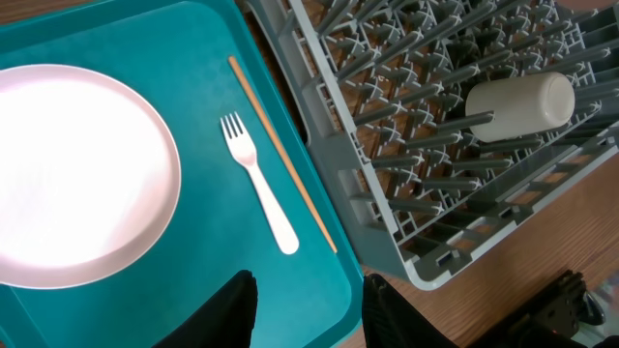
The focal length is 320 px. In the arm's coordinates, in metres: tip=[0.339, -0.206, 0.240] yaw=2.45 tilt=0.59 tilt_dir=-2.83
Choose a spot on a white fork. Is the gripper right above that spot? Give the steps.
White fork: pixel (242, 146)
Where the gripper would land: (230, 213)
Error right in the picture ~ 0.011 m
Error up in the picture ~ 0.069 m
Picture right, in the arm's axes = (cos(yaw), sin(yaw)) = (cos(2.45), sin(2.45)) = (-0.770, 0.638)
Picture up, in the arm's axes = (-sin(yaw), cos(yaw)) = (-0.638, -0.770)
Move = error right * picture right + error up * picture up = 0.011 * (-0.770, 0.638) + 0.069 * (-0.638, -0.770) = (-0.052, -0.046) m
Goal = tip + move = (0.339, -0.206) + (-0.052, -0.046) = (0.287, -0.252) m
Length of the move = sqrt((-0.052)**2 + (-0.046)**2) = 0.069 m
Lined up (within 0.02 m)? 0.069 >= 0.02, so no
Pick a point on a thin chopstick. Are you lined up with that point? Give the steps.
Thin chopstick: pixel (233, 62)
Where the gripper would land: (230, 213)
Error right in the picture ~ 0.000 m
Error up in the picture ~ 0.155 m
Picture right, in the arm's axes = (cos(yaw), sin(yaw)) = (cos(2.45), sin(2.45)) = (-0.770, 0.638)
Picture up, in the arm's axes = (-sin(yaw), cos(yaw)) = (-0.638, -0.770)
Move = error right * picture right + error up * picture up = 0.000 * (-0.770, 0.638) + 0.155 * (-0.638, -0.770) = (-0.099, -0.119) m
Goal = tip + move = (0.339, -0.206) + (-0.099, -0.119) = (0.240, -0.325) m
Length of the move = sqrt((-0.099)**2 + (-0.119)**2) = 0.155 m
Lined up (within 0.02 m)? 0.155 >= 0.02, so no
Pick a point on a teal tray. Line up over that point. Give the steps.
Teal tray: pixel (158, 43)
Where the gripper would land: (230, 213)
Error right in the picture ~ -0.071 m
Error up in the picture ~ 0.167 m
Picture right, in the arm's axes = (cos(yaw), sin(yaw)) = (cos(2.45), sin(2.45)) = (-0.770, 0.638)
Picture up, in the arm's axes = (-sin(yaw), cos(yaw)) = (-0.638, -0.770)
Move = error right * picture right + error up * picture up = -0.071 * (-0.770, 0.638) + 0.167 * (-0.638, -0.770) = (-0.052, -0.174) m
Goal = tip + move = (0.339, -0.206) + (-0.052, -0.174) = (0.287, -0.380) m
Length of the move = sqrt((-0.052)**2 + (-0.174)**2) = 0.182 m
Lined up before moving (within 0.02 m)? 0.182 >= 0.02, so no
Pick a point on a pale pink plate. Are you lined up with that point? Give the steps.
Pale pink plate: pixel (91, 164)
Where the gripper would land: (230, 213)
Error right in the picture ~ -0.123 m
Error up in the picture ~ 0.047 m
Picture right, in the arm's axes = (cos(yaw), sin(yaw)) = (cos(2.45), sin(2.45)) = (-0.770, 0.638)
Picture up, in the arm's axes = (-sin(yaw), cos(yaw)) = (-0.638, -0.770)
Move = error right * picture right + error up * picture up = -0.123 * (-0.770, 0.638) + 0.047 * (-0.638, -0.770) = (0.065, -0.115) m
Goal = tip + move = (0.339, -0.206) + (0.065, -0.115) = (0.404, -0.321) m
Length of the move = sqrt(0.065**2 + (-0.115)**2) = 0.132 m
Lined up (within 0.02 m)? 0.132 >= 0.02, so no
